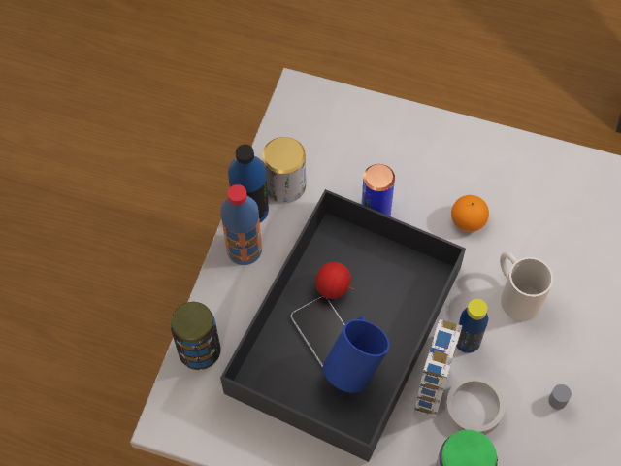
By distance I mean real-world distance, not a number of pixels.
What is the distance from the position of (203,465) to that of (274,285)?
308mm

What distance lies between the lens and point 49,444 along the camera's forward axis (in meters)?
2.440

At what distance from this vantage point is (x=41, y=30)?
2969 mm

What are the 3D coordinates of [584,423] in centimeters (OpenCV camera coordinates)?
(44.0, 30.6, 179.3)

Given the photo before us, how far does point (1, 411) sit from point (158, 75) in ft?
3.132

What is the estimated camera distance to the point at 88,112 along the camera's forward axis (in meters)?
2.846

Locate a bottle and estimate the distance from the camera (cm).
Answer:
(241, 226), 180.7 cm

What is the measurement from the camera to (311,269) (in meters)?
1.921

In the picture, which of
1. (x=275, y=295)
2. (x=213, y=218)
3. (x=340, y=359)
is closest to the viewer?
(x=340, y=359)

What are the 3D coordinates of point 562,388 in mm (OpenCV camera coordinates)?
(402, 249, 1782)

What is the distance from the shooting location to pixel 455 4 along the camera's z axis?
3000mm

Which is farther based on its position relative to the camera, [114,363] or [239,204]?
[114,363]

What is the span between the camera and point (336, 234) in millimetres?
1952

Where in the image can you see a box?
[438,367]

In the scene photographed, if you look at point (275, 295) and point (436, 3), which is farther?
point (436, 3)

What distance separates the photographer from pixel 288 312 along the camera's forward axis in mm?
1884

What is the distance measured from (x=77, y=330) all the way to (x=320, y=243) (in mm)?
857

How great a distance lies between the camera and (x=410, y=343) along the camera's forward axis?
1.856m

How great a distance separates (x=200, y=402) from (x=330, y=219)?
398 millimetres
